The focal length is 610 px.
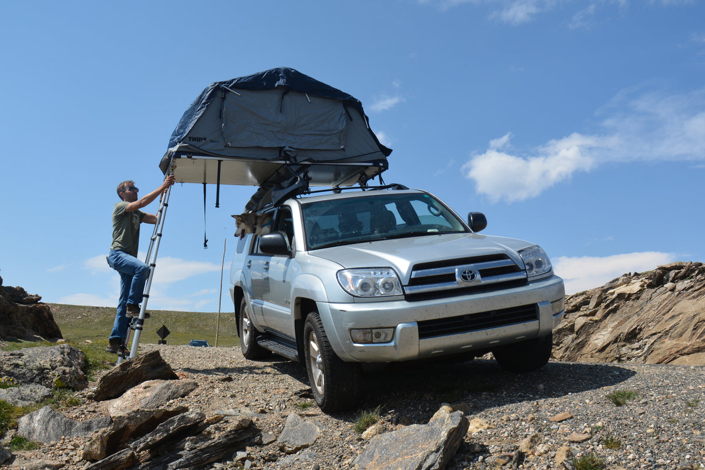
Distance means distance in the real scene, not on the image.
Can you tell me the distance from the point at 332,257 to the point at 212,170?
518 centimetres

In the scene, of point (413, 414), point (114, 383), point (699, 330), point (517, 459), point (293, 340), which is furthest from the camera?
point (699, 330)

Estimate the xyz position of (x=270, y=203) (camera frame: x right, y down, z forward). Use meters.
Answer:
(-1.21, -0.46, 8.95)

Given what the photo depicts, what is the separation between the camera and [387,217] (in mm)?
6765

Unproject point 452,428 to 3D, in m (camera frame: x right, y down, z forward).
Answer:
(0.71, 1.37, 4.29)

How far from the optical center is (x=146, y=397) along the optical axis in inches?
276

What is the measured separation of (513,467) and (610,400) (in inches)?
52.3

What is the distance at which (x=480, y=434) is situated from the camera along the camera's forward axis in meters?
4.64

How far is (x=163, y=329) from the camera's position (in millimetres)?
16122

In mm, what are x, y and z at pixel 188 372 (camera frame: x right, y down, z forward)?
(-2325, 1953, 8539)

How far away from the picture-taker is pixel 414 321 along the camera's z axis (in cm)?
504

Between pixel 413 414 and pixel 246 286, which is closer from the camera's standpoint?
pixel 413 414

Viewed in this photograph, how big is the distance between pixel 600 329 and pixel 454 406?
7.36m

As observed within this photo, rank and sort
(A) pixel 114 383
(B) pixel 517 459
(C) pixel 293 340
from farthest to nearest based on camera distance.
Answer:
(A) pixel 114 383 > (C) pixel 293 340 > (B) pixel 517 459

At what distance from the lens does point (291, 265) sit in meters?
6.30

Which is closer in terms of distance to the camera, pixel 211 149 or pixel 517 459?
pixel 517 459

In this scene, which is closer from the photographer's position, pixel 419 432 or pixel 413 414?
pixel 419 432

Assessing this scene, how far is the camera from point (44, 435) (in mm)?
6263

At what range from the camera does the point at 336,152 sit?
1017 cm

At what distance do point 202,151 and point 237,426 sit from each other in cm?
503

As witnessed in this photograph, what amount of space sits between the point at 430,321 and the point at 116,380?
14.8 feet

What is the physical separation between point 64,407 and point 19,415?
521mm

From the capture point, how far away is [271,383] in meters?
7.58
